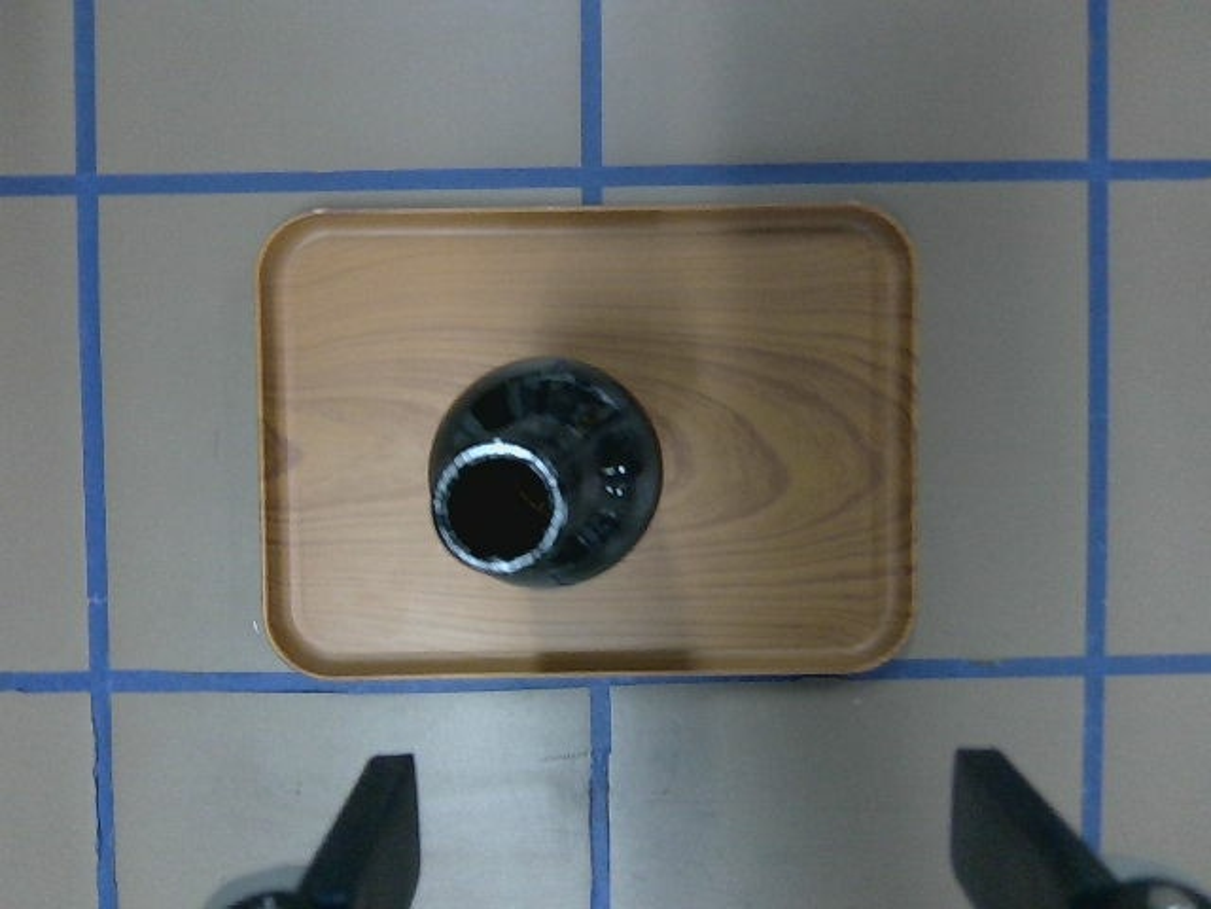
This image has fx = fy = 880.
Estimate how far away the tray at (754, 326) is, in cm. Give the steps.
Actual size ≈ 31.4 cm
Edge pixels: (262, 445), (913, 439)
Size in the image = √((913 - 262)² + (445 - 439)²) = 651 px
Distance = focal length · actual size / size in the image = 880 · 31.4 / 651 = 42.4 cm
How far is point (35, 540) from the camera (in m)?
0.424
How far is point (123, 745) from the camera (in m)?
0.428
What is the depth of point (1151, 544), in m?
0.428
